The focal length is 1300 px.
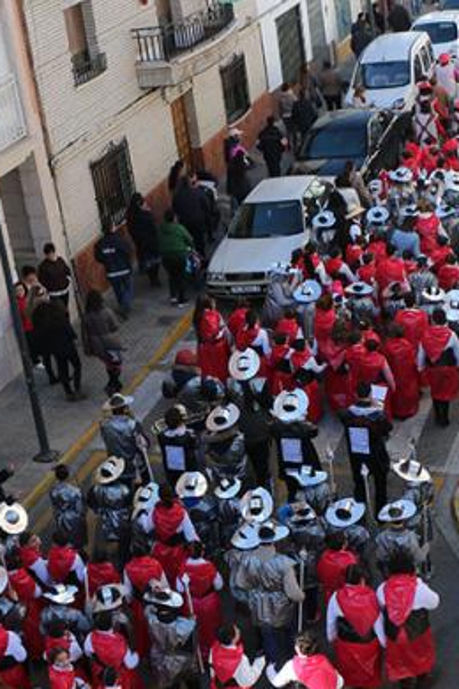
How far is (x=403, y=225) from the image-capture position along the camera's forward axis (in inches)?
737

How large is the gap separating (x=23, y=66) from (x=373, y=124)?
24.9ft

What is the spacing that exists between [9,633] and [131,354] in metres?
9.44

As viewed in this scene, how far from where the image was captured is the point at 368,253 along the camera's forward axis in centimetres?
1807

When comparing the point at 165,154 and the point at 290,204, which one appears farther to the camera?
the point at 165,154

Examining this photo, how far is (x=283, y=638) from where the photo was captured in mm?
11528

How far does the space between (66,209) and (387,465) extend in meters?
8.61

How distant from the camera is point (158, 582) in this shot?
10714mm

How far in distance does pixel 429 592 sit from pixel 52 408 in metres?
8.76

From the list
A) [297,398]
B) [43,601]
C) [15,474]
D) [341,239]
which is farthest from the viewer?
[341,239]

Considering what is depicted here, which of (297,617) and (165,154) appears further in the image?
(165,154)

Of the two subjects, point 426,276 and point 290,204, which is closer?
point 426,276

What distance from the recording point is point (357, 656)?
1072 cm

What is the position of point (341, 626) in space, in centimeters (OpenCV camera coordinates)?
(91, 229, 1059)

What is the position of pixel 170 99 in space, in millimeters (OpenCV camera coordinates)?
(-1132, -4565, 24937)

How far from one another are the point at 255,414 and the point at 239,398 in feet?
4.22

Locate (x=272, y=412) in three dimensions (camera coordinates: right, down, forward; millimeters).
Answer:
(453, 724, 13896)

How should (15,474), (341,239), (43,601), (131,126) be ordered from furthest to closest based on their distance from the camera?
(131,126) → (341,239) → (15,474) → (43,601)

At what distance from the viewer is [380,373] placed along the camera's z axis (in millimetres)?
14763

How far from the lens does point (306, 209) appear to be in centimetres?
2103

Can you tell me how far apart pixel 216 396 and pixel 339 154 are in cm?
1006

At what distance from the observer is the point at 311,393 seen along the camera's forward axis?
15.6 m

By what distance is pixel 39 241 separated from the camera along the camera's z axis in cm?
2052
